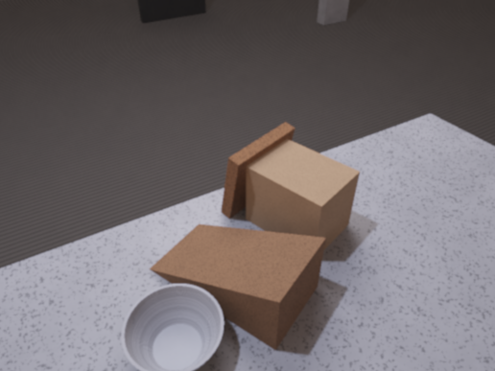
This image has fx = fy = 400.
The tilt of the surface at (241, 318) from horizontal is 90 degrees.
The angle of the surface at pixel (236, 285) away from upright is 65 degrees.
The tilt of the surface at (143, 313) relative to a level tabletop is 63 degrees.
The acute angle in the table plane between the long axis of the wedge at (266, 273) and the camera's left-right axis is 34 degrees.
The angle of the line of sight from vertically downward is 51 degrees.
